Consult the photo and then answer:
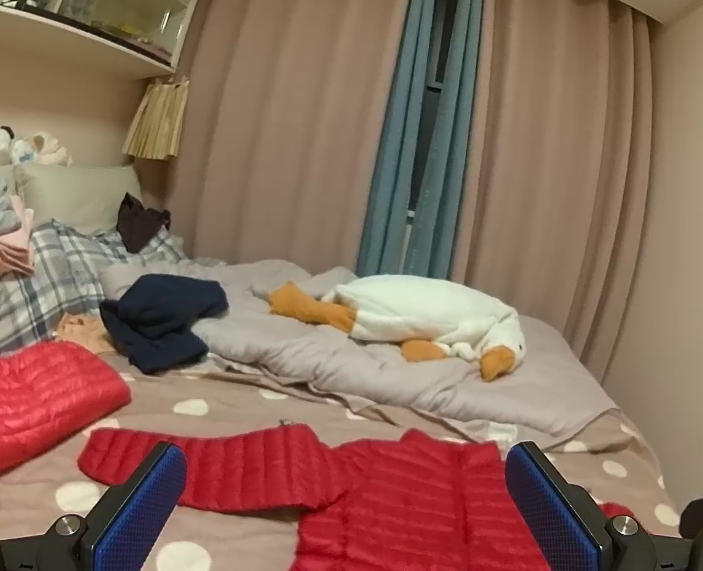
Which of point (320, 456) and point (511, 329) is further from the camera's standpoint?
point (511, 329)

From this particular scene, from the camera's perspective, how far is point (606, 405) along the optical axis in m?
0.78

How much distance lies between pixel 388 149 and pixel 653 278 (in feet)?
4.14

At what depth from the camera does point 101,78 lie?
131.3cm

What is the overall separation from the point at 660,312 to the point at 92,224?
2.24 metres

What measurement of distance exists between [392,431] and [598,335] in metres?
1.29

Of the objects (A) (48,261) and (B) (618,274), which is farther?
(B) (618,274)

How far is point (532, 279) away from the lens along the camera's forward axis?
4.873 ft

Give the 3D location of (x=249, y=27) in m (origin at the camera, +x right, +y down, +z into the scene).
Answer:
(-0.492, -1.303, 1.526)

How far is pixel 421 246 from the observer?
60.99 inches

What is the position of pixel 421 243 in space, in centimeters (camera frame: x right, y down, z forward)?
(28.8, -17.8, 154.9)

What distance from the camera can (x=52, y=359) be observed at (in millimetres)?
534

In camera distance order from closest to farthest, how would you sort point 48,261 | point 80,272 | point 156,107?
point 48,261
point 80,272
point 156,107

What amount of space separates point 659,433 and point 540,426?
0.77 metres

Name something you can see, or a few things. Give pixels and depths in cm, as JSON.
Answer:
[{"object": "navy garment", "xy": [162, 323], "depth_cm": 84.9}, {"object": "grey quilt", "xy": [349, 362], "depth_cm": 81.3}, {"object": "plush goose", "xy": [429, 314], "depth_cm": 97.5}]

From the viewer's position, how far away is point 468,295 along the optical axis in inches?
41.51

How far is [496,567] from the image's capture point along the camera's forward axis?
352 millimetres

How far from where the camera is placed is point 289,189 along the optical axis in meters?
1.64
